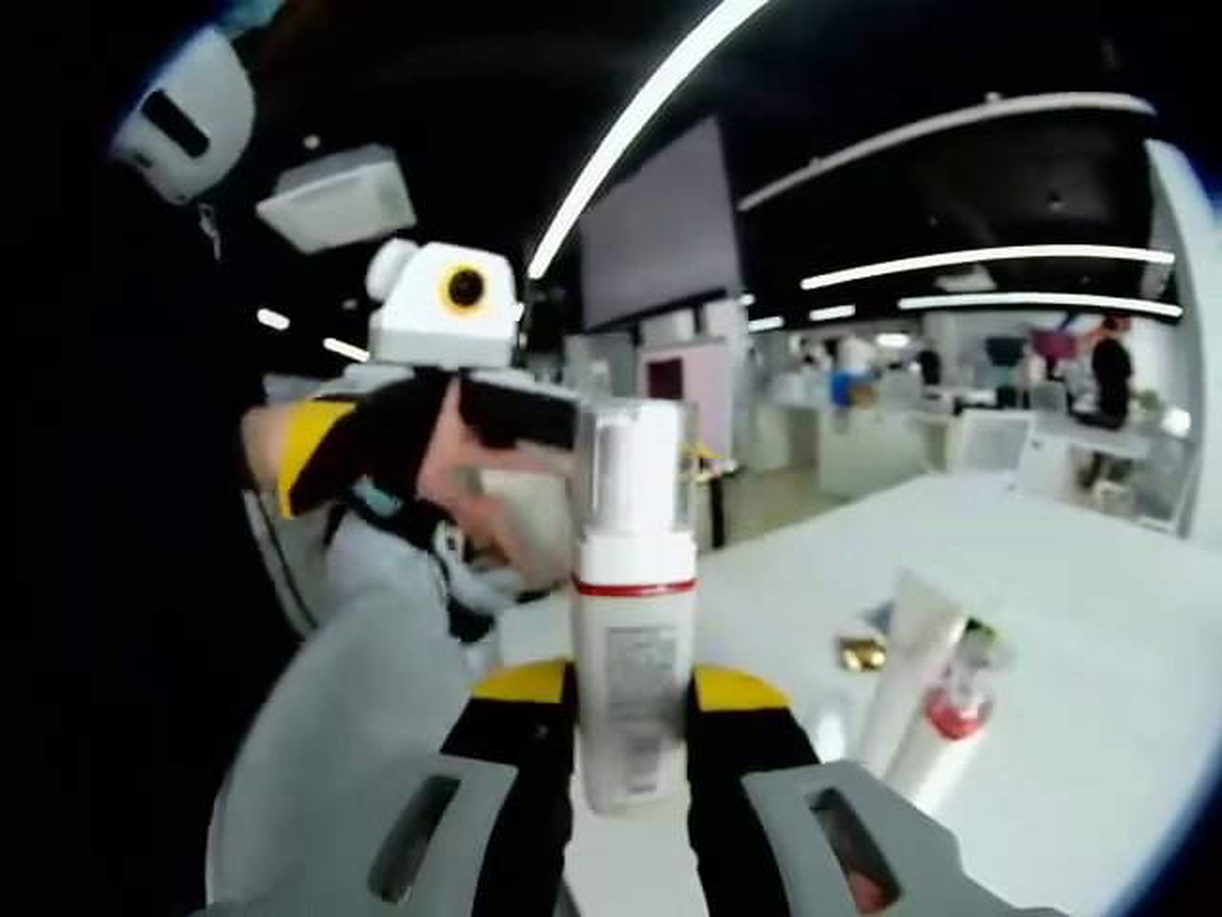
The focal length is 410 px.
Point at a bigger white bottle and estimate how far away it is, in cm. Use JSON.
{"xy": [634, 476], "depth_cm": 8.3}
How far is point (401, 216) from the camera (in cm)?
193.6
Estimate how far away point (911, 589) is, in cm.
19.2
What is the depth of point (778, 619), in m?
0.47
